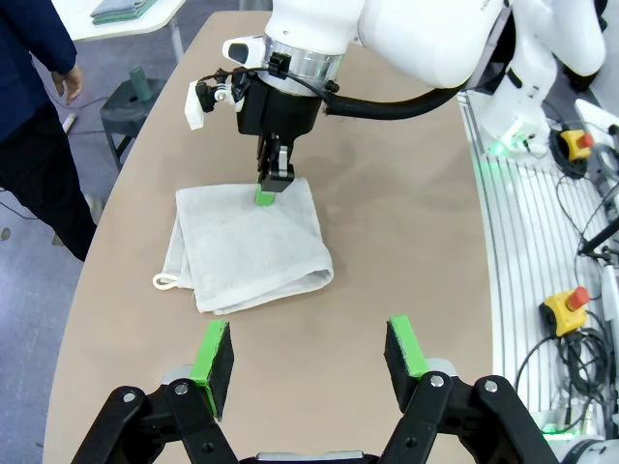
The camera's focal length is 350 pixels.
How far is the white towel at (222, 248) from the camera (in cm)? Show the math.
Physical span ≈ 21.7 cm
Endpoints: (166, 255), (321, 238)
Span in pixels = √((321 - 166)² + (255 - 238)²) = 156 px
Depth = focal length × physical span / span in pixels = 350 × 21.7 / 156 = 48.7 cm
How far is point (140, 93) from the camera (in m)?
1.224
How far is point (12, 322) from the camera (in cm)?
121.3
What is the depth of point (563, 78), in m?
2.186
